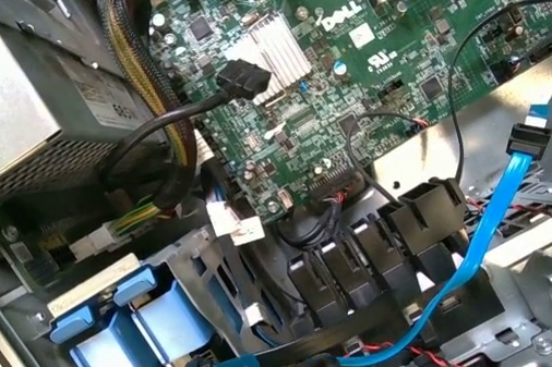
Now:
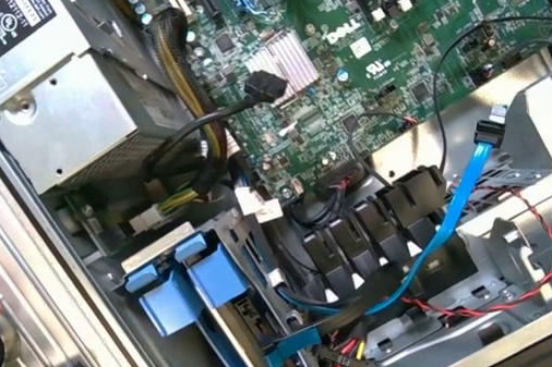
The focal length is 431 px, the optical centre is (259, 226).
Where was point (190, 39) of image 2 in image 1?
[158, 23]
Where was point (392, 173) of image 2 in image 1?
[396, 184]
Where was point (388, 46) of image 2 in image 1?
[395, 34]
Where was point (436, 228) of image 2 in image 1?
[454, 257]
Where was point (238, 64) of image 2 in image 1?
[216, 54]
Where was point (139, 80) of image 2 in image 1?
[86, 69]
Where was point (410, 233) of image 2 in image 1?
[420, 262]
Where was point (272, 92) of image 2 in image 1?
[251, 85]
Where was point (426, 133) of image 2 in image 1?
[437, 137]
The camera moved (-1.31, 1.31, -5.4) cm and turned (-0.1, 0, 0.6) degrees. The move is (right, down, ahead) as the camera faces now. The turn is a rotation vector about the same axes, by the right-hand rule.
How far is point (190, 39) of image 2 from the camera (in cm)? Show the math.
Same point in image 1: (158, 23)
Lens distortion: small
With the camera's turn undone = (158, 23) rotated by (0.1, 0, -0.6) degrees = (156, 23)
Shift in x = 156 - 190 = -34 px
Pixels from centre = 156 - 259 = -103 px
Depth = (focal length · move right - pixels from centre · move ahead) / shift = (431 · (-1.31) - (-103) · (-5.4)) / (-34) = (-564.61 - 556.2) / (-34) = -1120.81 / (-34) = 33.0 cm
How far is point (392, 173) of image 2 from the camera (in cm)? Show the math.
Same point in image 1: (396, 184)
Lens distortion: small
With the camera's turn undone = (396, 184) rotated by (0.1, 0, -0.6) degrees = (396, 182)
Shift in y = 182 - 173 = 9 px, too small to triangulate
Estimated depth ≈ 36.5 cm
